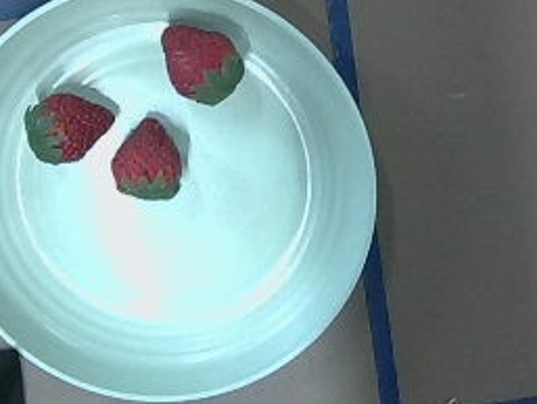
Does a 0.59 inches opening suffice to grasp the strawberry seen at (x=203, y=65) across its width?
nope
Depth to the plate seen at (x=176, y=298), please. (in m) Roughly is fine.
Roughly 0.47 meters.
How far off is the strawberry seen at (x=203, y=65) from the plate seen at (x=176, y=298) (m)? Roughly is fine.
approx 0.13 meters
